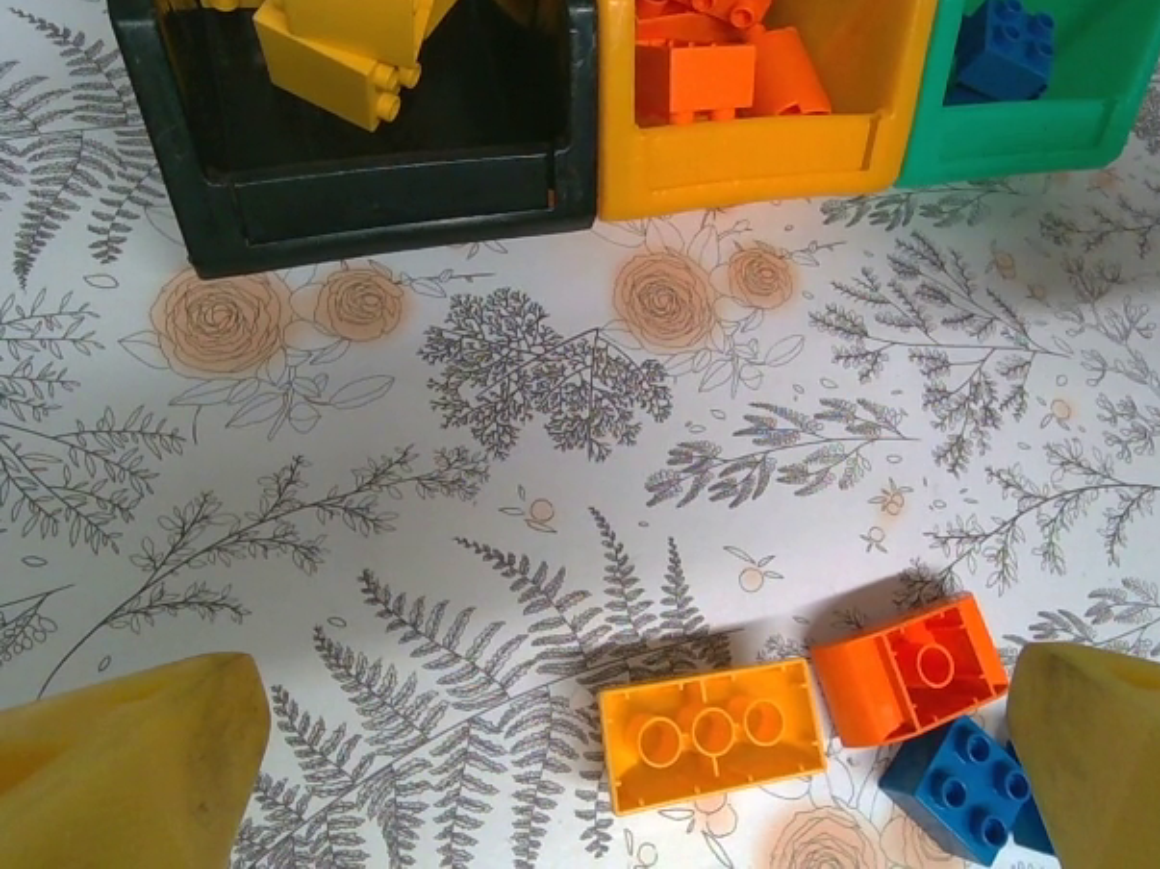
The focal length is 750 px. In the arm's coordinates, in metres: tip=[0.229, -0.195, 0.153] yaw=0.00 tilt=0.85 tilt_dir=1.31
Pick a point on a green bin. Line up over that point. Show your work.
Green bin: pixel (1041, 129)
Where the gripper would land: (501, 690)
Offset right in the image: about 0.200 m
Offset up in the image: about 0.210 m
Image right, in the arm's axes = (cos(yaw), sin(yaw)) = (cos(0.00), sin(0.00)) = (1.000, 0.000)
Image up, in the arm's axes = (-sin(yaw), cos(yaw)) = (0.000, 1.000)
Move = offset right * image right + offset up * image up = 0.200 * (1.000, 0.000) + 0.210 * (0.000, 1.000) = (0.200, 0.210) m
Target = tip + move = (0.229, -0.195) + (0.200, 0.210) = (0.429, 0.015) m
Distance to move = sqrt(0.200^2 + 0.210^2) = 0.290 m
Lined up before moving (within 0.02 m)? 0.290 >= 0.02, so no
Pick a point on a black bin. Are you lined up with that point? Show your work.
Black bin: pixel (385, 198)
Where the gripper would land: (501, 690)
Offset right in the image: about -0.045 m
Offset up in the image: about 0.135 m
Image right, in the arm's axes = (cos(yaw), sin(yaw)) = (cos(0.00), sin(0.00)) = (1.000, 0.000)
Image up, in the arm's axes = (-sin(yaw), cos(yaw)) = (0.000, 1.000)
Move = offset right * image right + offset up * image up = -0.045 * (1.000, 0.000) + 0.135 * (0.000, 1.000) = (-0.045, 0.135) m
Target = tip + move = (0.229, -0.195) + (-0.045, 0.135) = (0.184, -0.060) m
Distance to move = sqrt((-0.045)^2 + 0.135^2) = 0.142 m
Lined up (within 0.02 m)? 0.142 >= 0.02, so no
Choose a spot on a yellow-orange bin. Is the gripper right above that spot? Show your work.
Yellow-orange bin: pixel (753, 164)
Where the gripper would land: (501, 690)
Offset right in the image: about 0.072 m
Offset up in the image: about 0.168 m
Image right, in the arm's axes = (cos(yaw), sin(yaw)) = (cos(0.00), sin(0.00)) = (1.000, 0.000)
Image up, in the arm's axes = (-sin(yaw), cos(yaw)) = (0.000, 1.000)
Move = offset right * image right + offset up * image up = 0.072 * (1.000, 0.000) + 0.168 * (0.000, 1.000) = (0.072, 0.168) m
Target = tip + move = (0.229, -0.195) + (0.072, 0.168) = (0.301, -0.027) m
Distance to move = sqrt(0.072^2 + 0.168^2) = 0.183 m
Lined up (within 0.02 m)? 0.183 >= 0.02, so no
